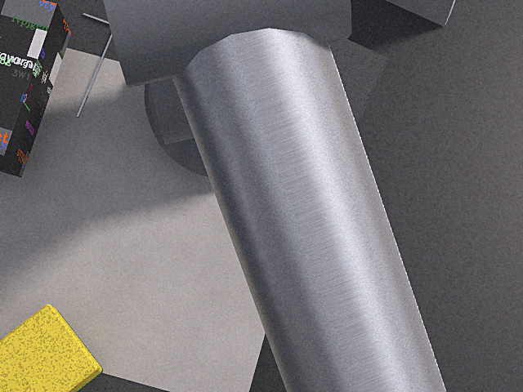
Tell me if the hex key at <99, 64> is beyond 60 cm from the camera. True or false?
true

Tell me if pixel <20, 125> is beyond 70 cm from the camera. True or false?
true

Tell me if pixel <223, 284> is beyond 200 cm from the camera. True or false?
false

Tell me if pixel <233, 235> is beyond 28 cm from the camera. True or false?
true

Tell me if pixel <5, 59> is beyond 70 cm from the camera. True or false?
true

